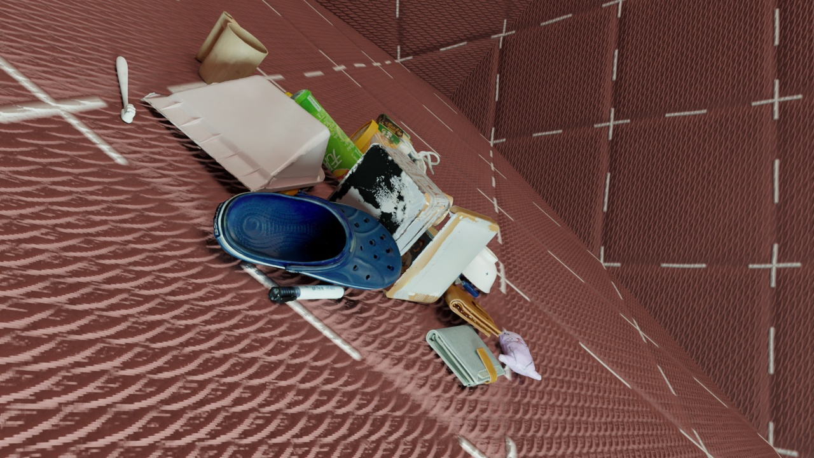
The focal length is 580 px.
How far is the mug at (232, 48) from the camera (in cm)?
106.5
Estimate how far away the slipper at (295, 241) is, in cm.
71.4
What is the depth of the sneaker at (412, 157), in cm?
103.0
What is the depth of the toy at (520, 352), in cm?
101.8
